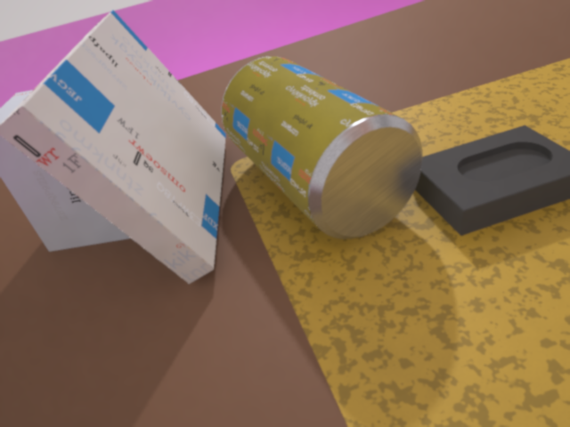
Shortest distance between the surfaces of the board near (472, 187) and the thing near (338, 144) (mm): 9
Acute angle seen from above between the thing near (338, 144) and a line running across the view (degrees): 63
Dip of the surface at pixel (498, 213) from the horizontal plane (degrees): 90
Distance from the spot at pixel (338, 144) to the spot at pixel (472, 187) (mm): 81
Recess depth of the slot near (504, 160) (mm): 5
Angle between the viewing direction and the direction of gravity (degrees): 53
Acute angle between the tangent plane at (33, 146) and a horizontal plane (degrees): 90
